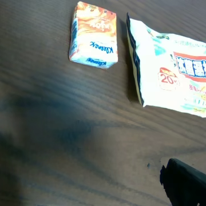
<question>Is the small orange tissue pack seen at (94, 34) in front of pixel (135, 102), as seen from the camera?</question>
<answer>Yes</answer>
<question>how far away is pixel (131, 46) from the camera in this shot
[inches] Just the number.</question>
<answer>9.6</answer>
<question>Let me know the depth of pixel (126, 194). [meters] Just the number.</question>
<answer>0.198</answer>
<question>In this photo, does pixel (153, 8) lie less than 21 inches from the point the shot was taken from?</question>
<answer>Yes</answer>
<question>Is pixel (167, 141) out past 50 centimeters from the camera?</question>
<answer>No</answer>
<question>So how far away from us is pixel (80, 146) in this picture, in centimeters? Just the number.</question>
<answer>18.9</answer>
